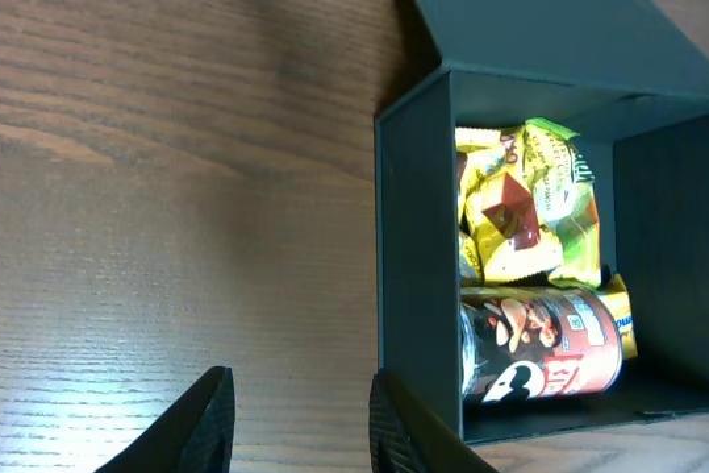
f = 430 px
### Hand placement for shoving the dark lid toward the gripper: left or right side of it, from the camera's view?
right

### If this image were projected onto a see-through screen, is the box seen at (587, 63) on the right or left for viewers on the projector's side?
right

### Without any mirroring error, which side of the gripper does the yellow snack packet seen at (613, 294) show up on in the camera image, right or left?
right

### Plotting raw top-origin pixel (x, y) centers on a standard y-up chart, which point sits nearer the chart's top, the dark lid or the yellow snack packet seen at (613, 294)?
the yellow snack packet

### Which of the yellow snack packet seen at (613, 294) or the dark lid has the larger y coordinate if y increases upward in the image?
the dark lid

